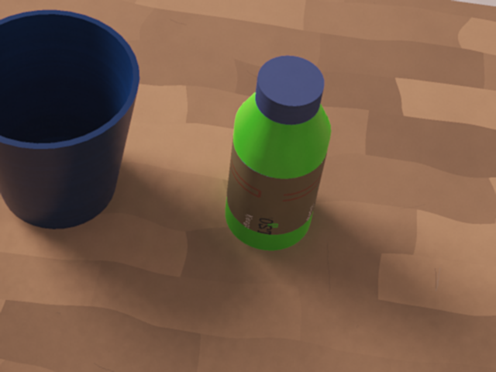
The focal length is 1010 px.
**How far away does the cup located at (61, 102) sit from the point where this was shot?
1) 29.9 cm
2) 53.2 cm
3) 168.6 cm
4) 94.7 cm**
2

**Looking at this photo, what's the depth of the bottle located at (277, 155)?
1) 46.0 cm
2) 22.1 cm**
1

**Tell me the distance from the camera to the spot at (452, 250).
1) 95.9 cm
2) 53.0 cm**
2

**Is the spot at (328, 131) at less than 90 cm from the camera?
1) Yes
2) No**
1

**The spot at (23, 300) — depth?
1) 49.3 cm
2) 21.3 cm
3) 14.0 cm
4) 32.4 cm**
1

